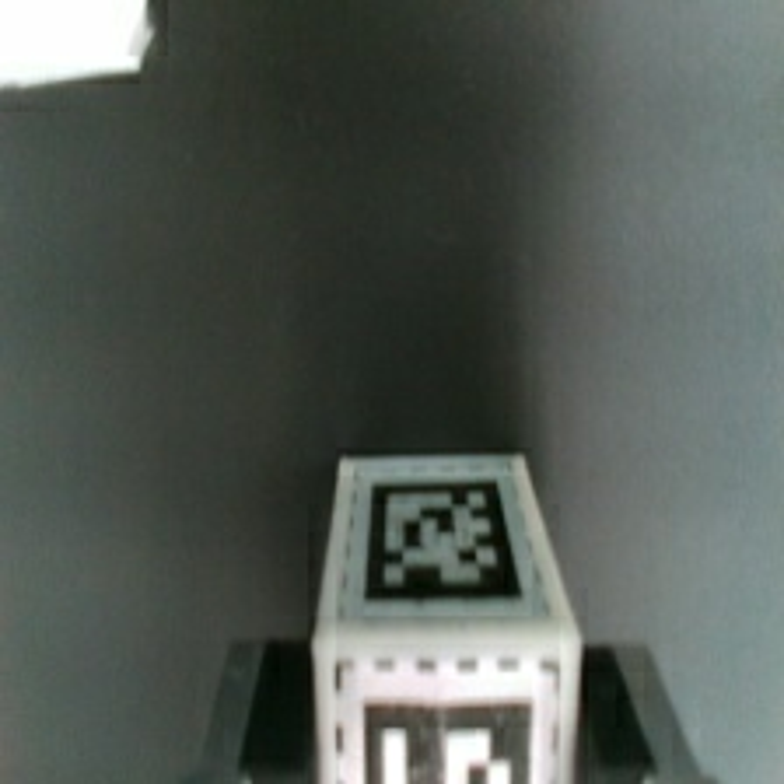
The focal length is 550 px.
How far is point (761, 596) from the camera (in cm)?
9.6
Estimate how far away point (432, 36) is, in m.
0.081
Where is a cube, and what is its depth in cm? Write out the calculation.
Location: (446, 638)
Opposite edges: (320, 619), (572, 619)
Size in pixels = 572 - 320 = 252 px
Real size: about 2.7 cm
Distance = focal length * real size / size in pixels = 550 * 2.7 / 252 = 5.9 cm
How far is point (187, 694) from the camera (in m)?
0.101
